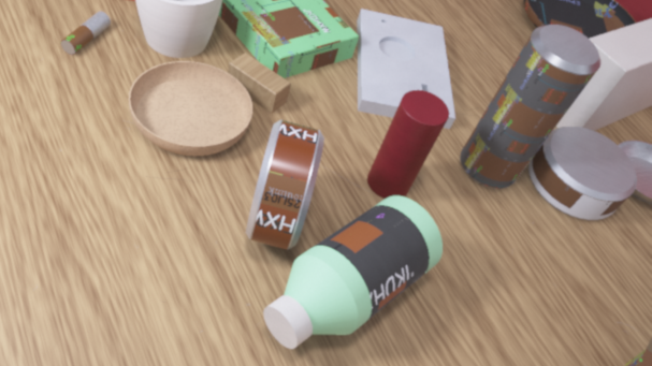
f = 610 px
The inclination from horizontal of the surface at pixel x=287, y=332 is 90°.
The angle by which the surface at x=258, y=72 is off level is 0°.
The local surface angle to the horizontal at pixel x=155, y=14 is 83°.
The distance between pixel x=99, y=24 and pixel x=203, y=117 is 0.13 m.
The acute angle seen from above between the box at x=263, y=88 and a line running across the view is 35°.
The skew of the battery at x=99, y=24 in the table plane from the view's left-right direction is 67°.
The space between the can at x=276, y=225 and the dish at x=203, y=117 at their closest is 0.04 m.
